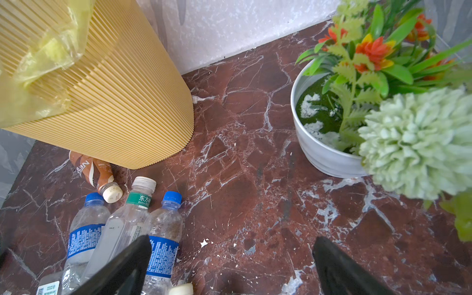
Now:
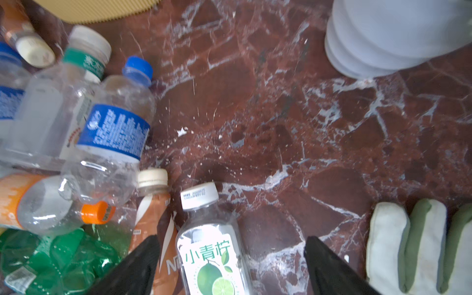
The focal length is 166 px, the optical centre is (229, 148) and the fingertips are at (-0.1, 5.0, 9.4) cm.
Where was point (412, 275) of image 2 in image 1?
out of view
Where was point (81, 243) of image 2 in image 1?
out of view
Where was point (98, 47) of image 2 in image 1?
[148, 187]
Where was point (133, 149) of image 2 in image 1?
[165, 269]
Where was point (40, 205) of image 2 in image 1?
out of view
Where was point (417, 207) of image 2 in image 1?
out of view
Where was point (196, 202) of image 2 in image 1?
out of view
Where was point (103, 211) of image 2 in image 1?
out of view
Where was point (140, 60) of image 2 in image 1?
[172, 193]
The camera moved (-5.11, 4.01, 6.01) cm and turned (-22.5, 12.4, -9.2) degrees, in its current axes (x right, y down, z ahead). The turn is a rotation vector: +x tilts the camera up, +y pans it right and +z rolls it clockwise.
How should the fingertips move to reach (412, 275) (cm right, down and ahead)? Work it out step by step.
Same point in image 1: out of view, so can't triangulate
Depth ≈ 16.9 cm
Right of the camera ≈ 18.6 cm
Down from the camera ≈ 12.0 cm
From the fingertips = (right, down, depth) - fingertips = (18.6, 12.0, 16.9) - (-0.1, 5.0, 9.4) = (18.7, 7.0, 7.5) cm
Between the fingers? no
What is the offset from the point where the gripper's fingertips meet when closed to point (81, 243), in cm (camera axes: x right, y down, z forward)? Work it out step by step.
Same point in image 1: out of view, so can't triangulate
Depth ≈ 19.2 cm
Right of the camera ≈ -17.2 cm
Down from the camera ≈ 10.3 cm
From the fingertips = (right, down, depth) - fingertips = (-17.2, 10.3, 19.2) - (-0.1, 5.0, 9.4) = (-17.1, 5.3, 9.8) cm
Between the fingers? no
